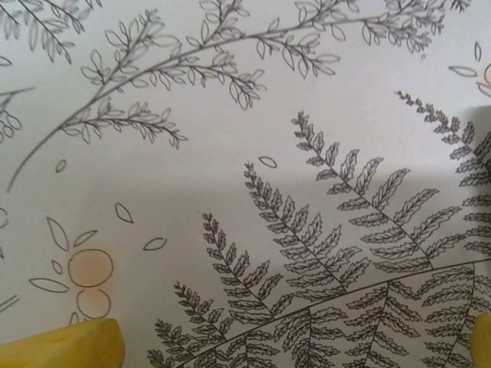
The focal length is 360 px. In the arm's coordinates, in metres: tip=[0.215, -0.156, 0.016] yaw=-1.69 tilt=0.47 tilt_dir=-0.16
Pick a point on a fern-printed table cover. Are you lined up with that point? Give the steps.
Fern-printed table cover: pixel (249, 170)
Where the gripper would land: (296, 325)
Gap right in the picture ≈ -0.012 m
Gap up in the picture ≈ 0.043 m
Picture right, in the arm's axes = (cos(yaw), sin(yaw)) = (cos(-1.69), sin(-1.69)) = (-0.119, -0.993)
Picture up, in the arm's axes = (-sin(yaw), cos(yaw)) = (0.993, -0.119)
Move = gap right · picture right + gap up · picture up = -0.012 · (-0.119, -0.993) + 0.043 · (0.993, -0.119) = (0.044, 0.007) m
Goal = tip + move = (0.215, -0.156) + (0.044, 0.007) = (0.259, -0.149) m
Length of the move = √(0.044² + 0.007²) = 0.045 m
Lined up (within 0.02 m)? 0.045 ≥ 0.02, so no
